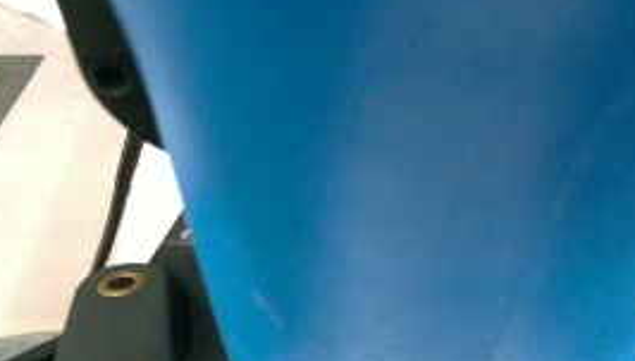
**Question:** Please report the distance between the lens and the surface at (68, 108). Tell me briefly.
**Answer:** The range from the camera to the surface at (68, 108) is 52.9 inches.

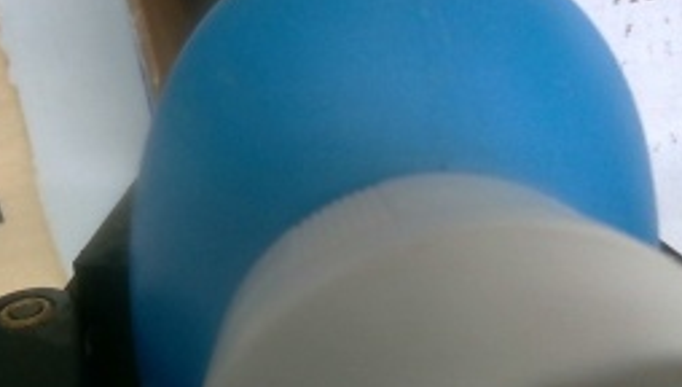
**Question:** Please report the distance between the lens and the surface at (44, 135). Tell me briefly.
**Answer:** The range from the camera to the surface at (44, 135) is 15.8 inches.

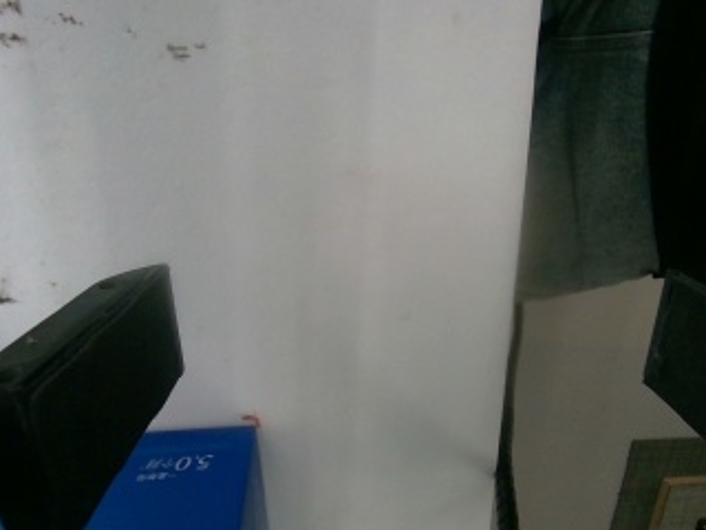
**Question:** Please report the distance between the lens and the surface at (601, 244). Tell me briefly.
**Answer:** The range from the camera to the surface at (601, 244) is 16.4 inches.

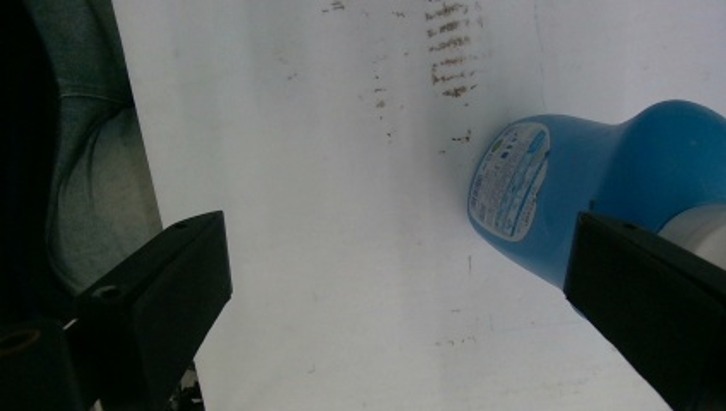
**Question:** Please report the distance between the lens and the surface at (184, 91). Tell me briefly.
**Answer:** The range from the camera to the surface at (184, 91) is 10.9 inches.

